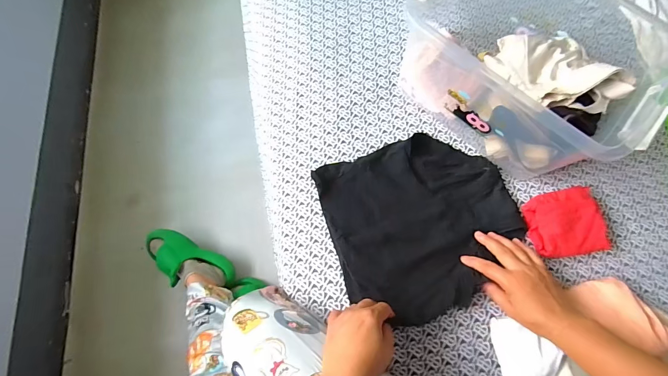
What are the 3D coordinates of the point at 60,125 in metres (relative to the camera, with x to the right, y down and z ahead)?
(-0.811, -0.185, 1.002)

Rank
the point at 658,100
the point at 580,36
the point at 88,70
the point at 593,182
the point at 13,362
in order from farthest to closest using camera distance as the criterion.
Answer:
1. the point at 88,70
2. the point at 13,362
3. the point at 593,182
4. the point at 580,36
5. the point at 658,100

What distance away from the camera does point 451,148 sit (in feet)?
1.883

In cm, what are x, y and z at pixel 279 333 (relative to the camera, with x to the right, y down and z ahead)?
(-6.8, 18.0, 42.1)

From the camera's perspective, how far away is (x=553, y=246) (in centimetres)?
49.5

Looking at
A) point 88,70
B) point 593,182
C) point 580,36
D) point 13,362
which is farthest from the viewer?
point 88,70

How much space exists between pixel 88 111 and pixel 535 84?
4.301 feet

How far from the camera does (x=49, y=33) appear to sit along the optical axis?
1041 mm

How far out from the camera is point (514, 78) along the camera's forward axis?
0.496 meters

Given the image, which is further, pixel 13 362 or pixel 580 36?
pixel 13 362

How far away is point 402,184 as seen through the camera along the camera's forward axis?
535mm

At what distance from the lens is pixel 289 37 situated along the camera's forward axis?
654mm

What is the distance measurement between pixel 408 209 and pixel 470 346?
21.4 cm

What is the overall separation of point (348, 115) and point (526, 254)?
1.157 feet

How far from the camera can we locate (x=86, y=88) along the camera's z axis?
1166mm

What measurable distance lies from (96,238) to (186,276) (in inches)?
14.15

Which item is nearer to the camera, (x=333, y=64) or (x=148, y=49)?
(x=333, y=64)

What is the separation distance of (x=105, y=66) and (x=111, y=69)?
22mm

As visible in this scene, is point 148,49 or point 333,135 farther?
point 148,49

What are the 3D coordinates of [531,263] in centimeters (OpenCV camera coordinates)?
(27.5, 10.6, 47.1)

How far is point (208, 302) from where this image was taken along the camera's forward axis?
765 millimetres

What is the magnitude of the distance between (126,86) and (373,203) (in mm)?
1141

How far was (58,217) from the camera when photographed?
93.9cm
